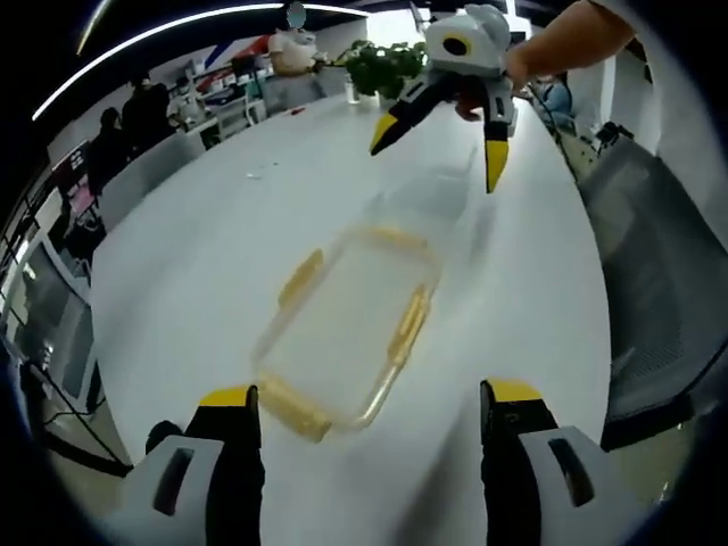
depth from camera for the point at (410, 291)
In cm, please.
21.3
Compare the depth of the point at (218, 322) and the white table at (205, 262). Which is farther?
white table at (205, 262)
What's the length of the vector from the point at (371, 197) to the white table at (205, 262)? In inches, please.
9.7
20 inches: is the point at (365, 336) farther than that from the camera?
no
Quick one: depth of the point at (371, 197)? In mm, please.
318
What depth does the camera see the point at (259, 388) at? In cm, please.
16.4
